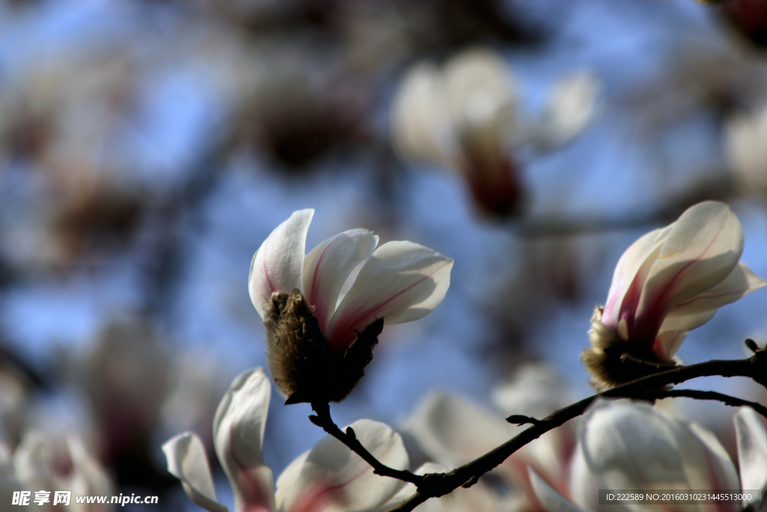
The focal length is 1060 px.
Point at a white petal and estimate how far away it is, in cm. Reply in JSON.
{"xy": [651, 450], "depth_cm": 29.8}
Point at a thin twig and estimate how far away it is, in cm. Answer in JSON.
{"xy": [358, 446], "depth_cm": 29.9}
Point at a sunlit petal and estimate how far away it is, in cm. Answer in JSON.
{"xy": [689, 262], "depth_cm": 30.0}
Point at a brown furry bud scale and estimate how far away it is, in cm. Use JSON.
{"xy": [311, 353], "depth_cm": 30.2}
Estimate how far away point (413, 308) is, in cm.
30.4
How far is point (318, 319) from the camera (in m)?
0.31
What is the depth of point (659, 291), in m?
0.31
